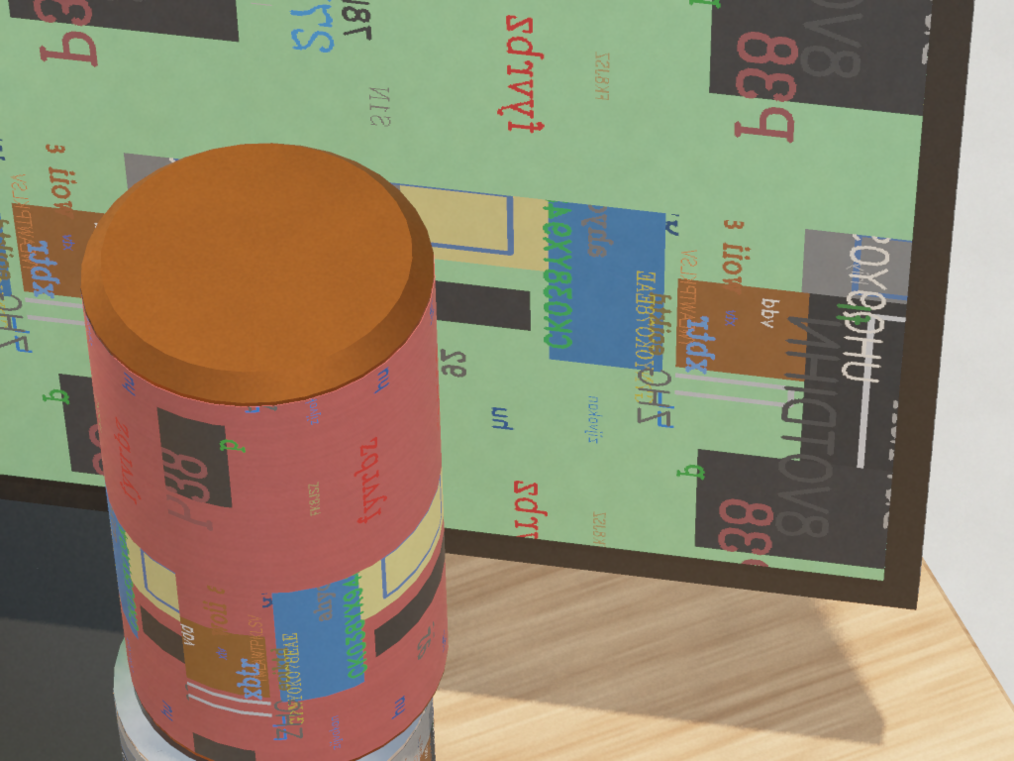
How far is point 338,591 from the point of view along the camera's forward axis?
83.6 centimetres

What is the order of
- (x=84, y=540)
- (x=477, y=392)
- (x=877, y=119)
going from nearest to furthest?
(x=877, y=119) → (x=477, y=392) → (x=84, y=540)

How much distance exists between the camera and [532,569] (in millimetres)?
1213

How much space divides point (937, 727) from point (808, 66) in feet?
0.874

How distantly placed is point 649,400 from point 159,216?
270 mm

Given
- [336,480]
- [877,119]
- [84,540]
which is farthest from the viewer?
[84,540]

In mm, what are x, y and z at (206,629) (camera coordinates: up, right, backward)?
(-48, -58, -844)

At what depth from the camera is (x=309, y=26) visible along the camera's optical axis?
987 mm

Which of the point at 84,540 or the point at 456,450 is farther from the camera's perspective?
the point at 84,540

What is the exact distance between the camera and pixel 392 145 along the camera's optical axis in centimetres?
101.2

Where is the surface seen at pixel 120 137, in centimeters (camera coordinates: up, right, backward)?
(5.7, -9.1, -102.5)

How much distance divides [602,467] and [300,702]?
24.0cm

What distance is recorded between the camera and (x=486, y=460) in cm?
109.1

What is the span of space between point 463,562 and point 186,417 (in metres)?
0.423

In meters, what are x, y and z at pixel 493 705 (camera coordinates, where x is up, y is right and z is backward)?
(-0.088, -0.004, -1.182)

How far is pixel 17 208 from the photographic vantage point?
1.050 metres

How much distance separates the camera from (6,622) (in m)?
1.190

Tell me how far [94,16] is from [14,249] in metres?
0.087

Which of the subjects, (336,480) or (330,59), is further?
(330,59)

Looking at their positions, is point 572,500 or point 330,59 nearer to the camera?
point 330,59

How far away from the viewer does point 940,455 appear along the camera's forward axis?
2.377 meters

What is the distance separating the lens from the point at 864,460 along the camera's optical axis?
1.068m

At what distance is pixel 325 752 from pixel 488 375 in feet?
0.694
